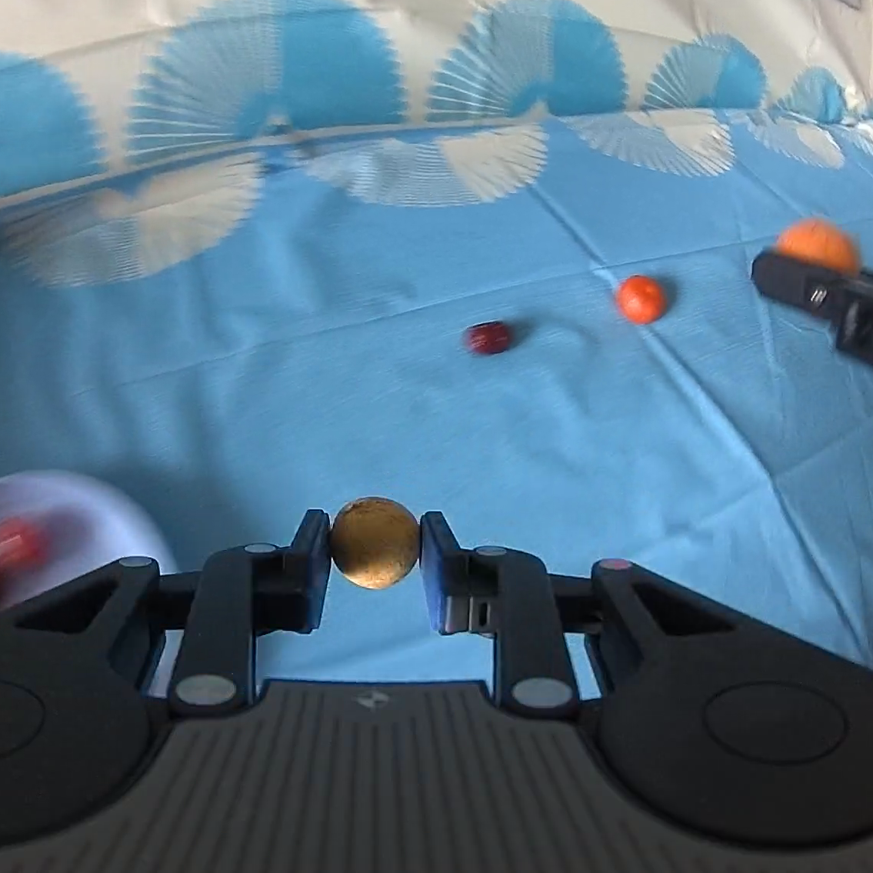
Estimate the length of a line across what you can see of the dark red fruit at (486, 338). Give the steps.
Actual span ≈ 3.2 cm
Edges: (464, 338), (512, 338)
Span in pixels = 512 - 464 = 48 px
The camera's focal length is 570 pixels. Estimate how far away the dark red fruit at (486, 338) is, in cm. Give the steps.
Distance = focal length × actual span / span in pixels = 570 × 3.2 / 48 = 38.0 cm
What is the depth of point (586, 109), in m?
0.599
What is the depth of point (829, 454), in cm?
31.3
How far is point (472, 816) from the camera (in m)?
0.041
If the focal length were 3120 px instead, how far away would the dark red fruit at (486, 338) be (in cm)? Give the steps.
Distance = focal length × actual span / span in pixels = 3120 × 3.2 / 48 = 208.0 cm
